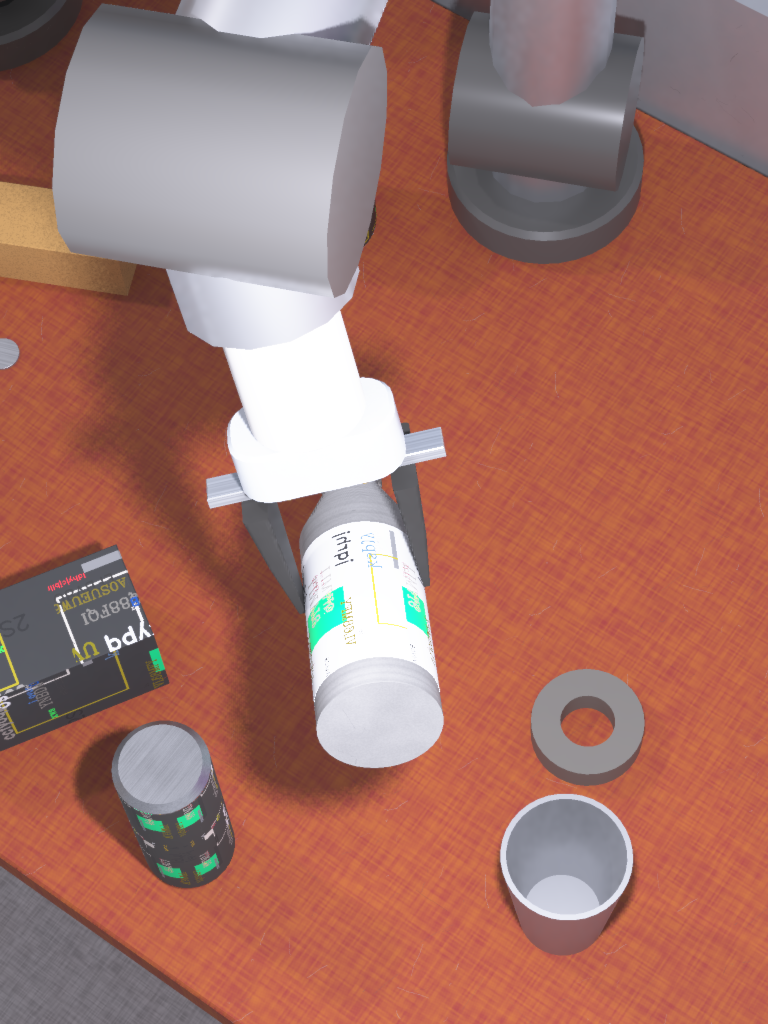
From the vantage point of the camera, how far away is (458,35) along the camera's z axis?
5.236 feet

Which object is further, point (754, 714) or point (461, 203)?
point (461, 203)

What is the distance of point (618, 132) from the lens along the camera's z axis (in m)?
1.402

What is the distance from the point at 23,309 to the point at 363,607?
57.1 centimetres

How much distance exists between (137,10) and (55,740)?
59.9cm

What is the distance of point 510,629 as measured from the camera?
1387 mm

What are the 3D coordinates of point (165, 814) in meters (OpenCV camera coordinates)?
(-0.115, 0.159, 1.207)

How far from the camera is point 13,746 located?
136.7cm

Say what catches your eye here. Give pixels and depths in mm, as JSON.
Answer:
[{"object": "bottle", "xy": [368, 631], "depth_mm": 1004}, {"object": "cup", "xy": [565, 870], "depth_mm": 1306}]

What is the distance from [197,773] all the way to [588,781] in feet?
0.821

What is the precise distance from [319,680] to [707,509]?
1.574ft

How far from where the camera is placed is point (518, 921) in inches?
51.34

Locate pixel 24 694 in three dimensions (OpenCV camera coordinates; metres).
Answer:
(-0.206, 0.105, 1.314)

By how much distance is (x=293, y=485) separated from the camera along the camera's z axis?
98.7cm

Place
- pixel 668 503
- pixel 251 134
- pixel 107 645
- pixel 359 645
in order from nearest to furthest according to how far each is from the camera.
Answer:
pixel 251 134 < pixel 359 645 < pixel 107 645 < pixel 668 503

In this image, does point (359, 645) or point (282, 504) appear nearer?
point (359, 645)

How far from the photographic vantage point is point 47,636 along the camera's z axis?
1.318m

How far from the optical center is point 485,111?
1.414 metres
